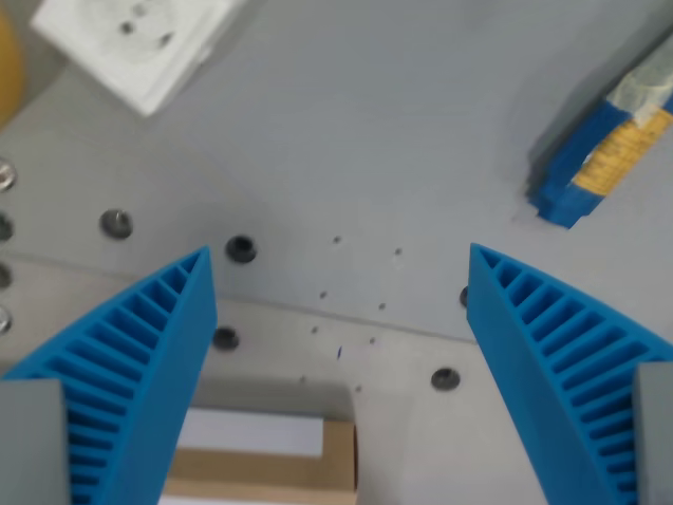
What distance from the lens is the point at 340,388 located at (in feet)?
1.335

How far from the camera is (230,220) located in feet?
1.179

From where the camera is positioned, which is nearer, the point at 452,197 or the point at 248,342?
the point at 452,197

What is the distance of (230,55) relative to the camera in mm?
323

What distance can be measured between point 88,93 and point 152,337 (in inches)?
9.98

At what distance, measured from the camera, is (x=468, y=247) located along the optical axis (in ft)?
1.201

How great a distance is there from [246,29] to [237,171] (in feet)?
0.240

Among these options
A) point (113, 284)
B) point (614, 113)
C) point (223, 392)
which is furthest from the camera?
point (223, 392)

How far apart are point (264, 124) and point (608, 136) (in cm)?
17.0

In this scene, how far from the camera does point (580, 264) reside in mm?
370

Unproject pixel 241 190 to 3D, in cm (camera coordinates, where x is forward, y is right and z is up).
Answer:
(35.2, -5.2, 3.4)

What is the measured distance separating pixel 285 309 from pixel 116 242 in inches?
4.09

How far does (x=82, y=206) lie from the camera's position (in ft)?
1.170

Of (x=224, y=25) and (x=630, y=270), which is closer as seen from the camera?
(x=224, y=25)

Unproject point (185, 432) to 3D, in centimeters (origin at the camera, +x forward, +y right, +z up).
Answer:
(38.5, -9.1, -10.8)

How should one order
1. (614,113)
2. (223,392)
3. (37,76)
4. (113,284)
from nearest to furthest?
(614,113)
(37,76)
(113,284)
(223,392)

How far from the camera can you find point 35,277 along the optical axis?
376 millimetres

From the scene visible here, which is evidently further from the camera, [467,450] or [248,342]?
[467,450]

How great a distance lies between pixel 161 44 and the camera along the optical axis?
10.93 inches

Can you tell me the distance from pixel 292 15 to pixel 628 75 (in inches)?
6.53

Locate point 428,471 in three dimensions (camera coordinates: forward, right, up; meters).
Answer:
(0.436, 0.063, -0.150)

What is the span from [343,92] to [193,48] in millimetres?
83

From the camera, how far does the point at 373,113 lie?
0.334 meters
